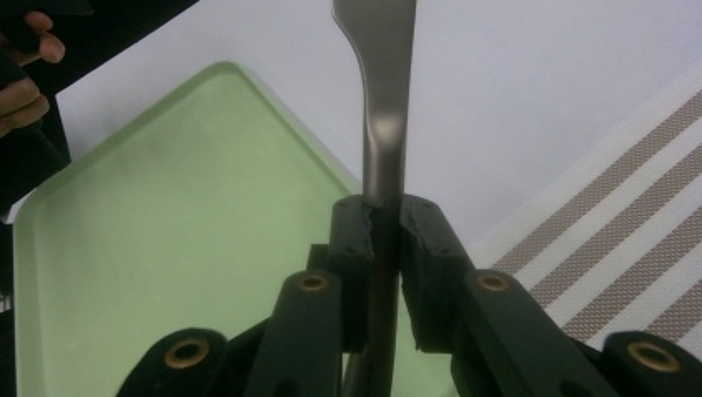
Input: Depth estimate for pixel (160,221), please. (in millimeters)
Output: 302
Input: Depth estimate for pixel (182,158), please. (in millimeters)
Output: 333
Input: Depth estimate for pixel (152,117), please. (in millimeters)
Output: 374
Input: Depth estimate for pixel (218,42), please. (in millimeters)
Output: 417
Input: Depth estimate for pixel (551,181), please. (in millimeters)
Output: 222
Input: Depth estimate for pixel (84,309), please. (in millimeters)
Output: 280
